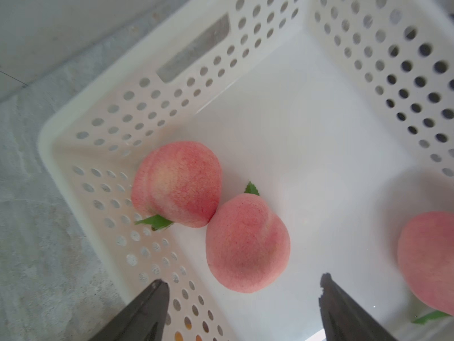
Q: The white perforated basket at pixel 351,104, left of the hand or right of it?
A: Horizontally, the white perforated basket at pixel 351,104 is offset from the gripper to the right.
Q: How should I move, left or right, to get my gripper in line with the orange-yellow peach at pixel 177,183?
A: The orange-yellow peach at pixel 177,183 is positioned to the gripper's left.
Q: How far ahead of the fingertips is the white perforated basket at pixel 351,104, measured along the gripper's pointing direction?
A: The approach-axis offset between the TCP and the white perforated basket at pixel 351,104 is 130 millimetres.
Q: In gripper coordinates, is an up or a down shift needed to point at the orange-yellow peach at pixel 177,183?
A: To aim directly at the orange-yellow peach at pixel 177,183, the end effector must shift, in its own frame, up.
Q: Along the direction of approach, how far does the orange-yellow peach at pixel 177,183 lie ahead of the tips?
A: Projected onto the approach axis, the distance from the fingertips to the orange-yellow peach at pixel 177,183 comes to 50 millimetres.
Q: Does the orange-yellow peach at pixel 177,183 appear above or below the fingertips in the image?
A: In the image, the orange-yellow peach at pixel 177,183 is above the fingertips.
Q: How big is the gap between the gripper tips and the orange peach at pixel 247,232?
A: Right now, the orange peach at pixel 247,232 is 35 millimetres from the gripper tips.
